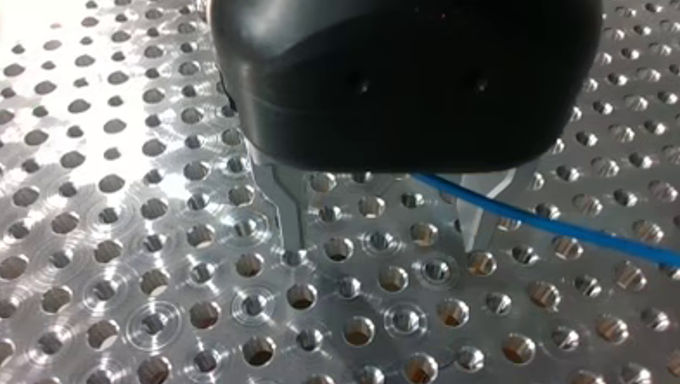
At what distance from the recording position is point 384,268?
163 millimetres

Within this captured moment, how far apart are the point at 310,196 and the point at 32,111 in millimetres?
117

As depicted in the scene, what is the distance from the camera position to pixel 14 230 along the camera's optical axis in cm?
17.3

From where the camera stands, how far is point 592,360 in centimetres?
14.4

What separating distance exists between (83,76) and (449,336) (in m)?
0.177

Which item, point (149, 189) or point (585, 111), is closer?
point (149, 189)

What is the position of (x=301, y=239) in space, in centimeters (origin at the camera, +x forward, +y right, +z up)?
(16.1, -1.2, -1.5)

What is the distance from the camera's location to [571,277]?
160 millimetres

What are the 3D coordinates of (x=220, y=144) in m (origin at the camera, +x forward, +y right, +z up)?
(0.196, -0.044, 0.018)

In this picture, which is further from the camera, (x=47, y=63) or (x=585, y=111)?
(x=47, y=63)

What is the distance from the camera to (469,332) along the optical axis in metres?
0.149

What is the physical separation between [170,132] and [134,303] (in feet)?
0.232

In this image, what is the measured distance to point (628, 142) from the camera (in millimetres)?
194

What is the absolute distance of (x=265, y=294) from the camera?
15.8cm

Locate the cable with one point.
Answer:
(582, 234)

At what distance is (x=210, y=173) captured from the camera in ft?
0.615

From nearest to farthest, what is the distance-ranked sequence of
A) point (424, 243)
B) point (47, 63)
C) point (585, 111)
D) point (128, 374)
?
point (128, 374) < point (424, 243) < point (585, 111) < point (47, 63)

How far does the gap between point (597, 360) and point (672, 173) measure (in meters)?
0.081
